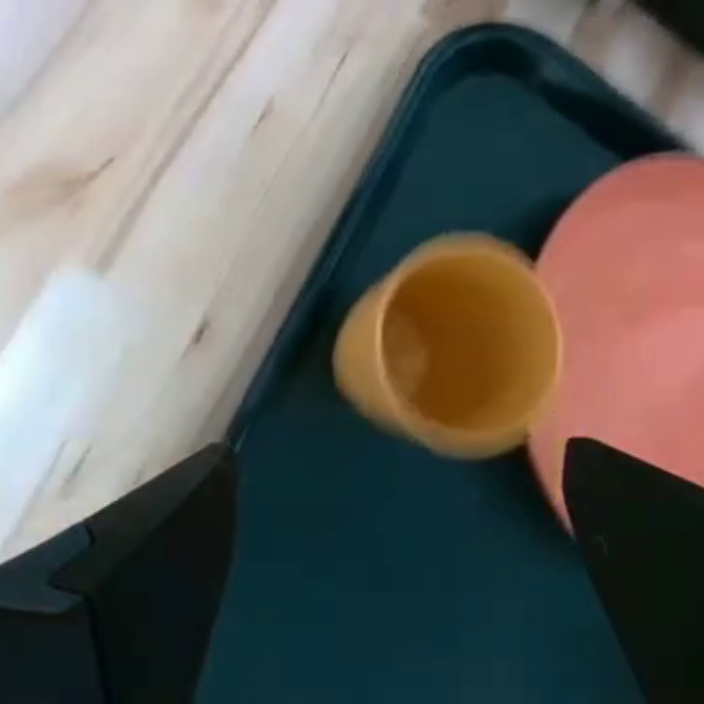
Operator: To line up with the cup seen at <446, 358>, should the gripper head left or head right?
Robot: Right.
Operator: If the robot's other arm moved the tray seen at <411, 597> into line with this gripper, toward which side of the image would it move it?
Robot: Left.
Operator: Looking from the tray seen at <411, 597> in the image, is the cup seen at <446, 358> up or down?
Robot: Up.
Operator: Assess: does a 30 cm forward motion of the gripper leave the fingertips short of the tray seen at <411, 597>? Answer yes or no.
Robot: No.
